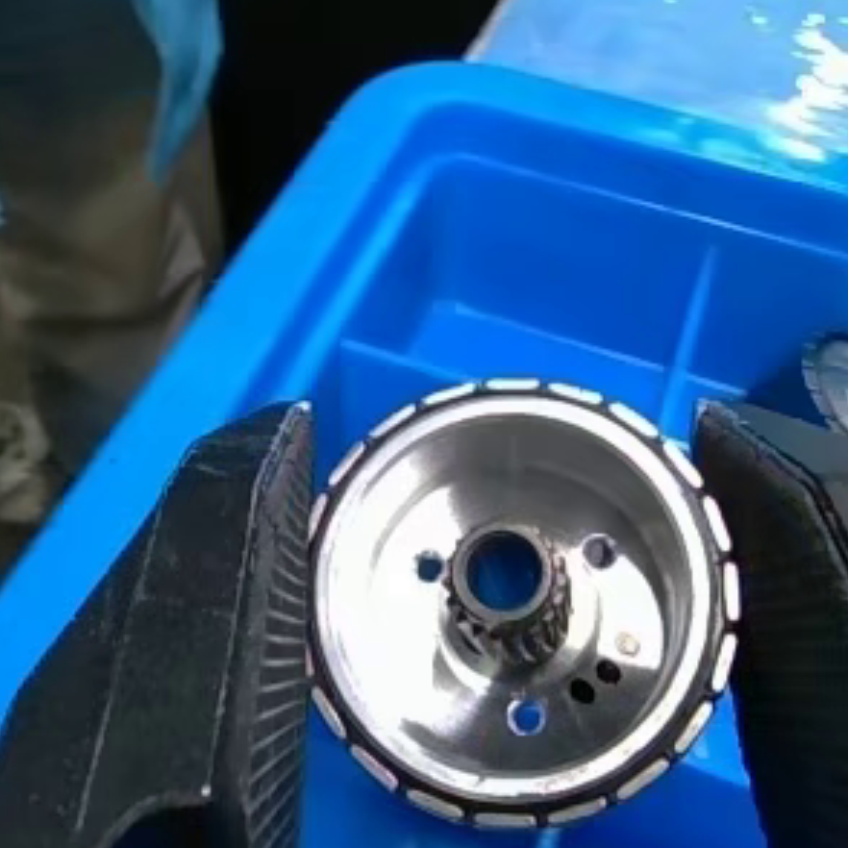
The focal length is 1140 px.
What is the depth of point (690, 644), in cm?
8.1
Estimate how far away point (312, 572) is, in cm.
9.0
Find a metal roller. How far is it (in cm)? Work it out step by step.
Pixel: (523, 592)
Edges: (524, 382), (524, 826)
Apparent size = 826 - 382 = 444 px
Real size ≈ 3.4 cm
Depth = focal length × real size / apparent size = 1140 × 3.4 / 444 = 8.7 cm
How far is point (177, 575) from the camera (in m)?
0.073
